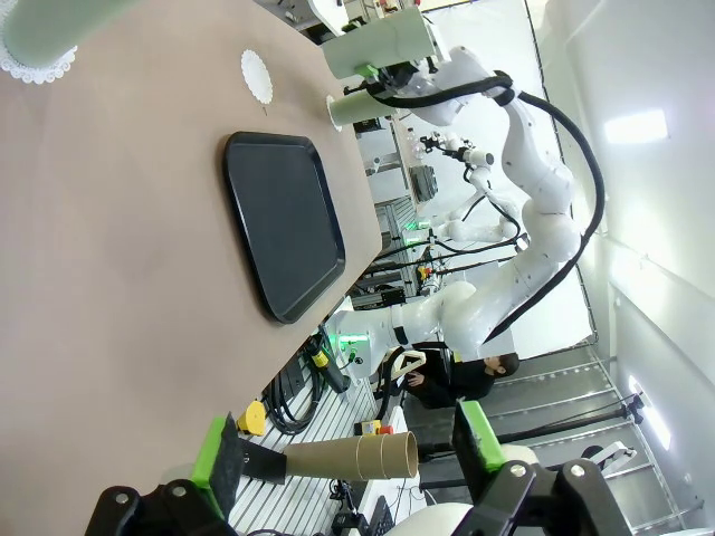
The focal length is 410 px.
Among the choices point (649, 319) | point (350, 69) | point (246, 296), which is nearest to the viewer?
point (246, 296)

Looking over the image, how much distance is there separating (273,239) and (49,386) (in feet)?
1.251

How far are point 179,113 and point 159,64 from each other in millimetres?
61

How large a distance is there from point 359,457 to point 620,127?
3502mm

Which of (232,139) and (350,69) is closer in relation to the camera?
(232,139)

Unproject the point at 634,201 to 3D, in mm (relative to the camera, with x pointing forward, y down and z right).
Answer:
(2882, -648, 2453)

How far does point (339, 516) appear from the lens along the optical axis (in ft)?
2.600

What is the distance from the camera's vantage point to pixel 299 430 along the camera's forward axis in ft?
2.538

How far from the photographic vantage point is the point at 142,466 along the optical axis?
258 mm

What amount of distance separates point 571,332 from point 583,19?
2794 mm

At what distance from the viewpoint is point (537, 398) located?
363.8 cm

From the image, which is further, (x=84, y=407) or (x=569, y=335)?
(x=569, y=335)

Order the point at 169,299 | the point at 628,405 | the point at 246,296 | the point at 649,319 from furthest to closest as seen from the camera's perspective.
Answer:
the point at 649,319
the point at 628,405
the point at 246,296
the point at 169,299

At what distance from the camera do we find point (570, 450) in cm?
254.5

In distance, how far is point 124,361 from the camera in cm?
27.1

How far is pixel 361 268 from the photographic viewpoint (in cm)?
98.4

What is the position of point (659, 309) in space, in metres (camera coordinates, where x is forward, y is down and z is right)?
(2.743, 0.285, 2.626)

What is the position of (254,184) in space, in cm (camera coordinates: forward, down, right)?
(52.1, -12.2, -12.9)

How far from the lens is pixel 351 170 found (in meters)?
1.077

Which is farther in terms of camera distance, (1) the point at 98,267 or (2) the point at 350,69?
(2) the point at 350,69

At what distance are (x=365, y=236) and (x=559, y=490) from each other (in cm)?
99.9

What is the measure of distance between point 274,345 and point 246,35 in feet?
1.639

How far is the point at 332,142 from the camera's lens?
95.0 centimetres
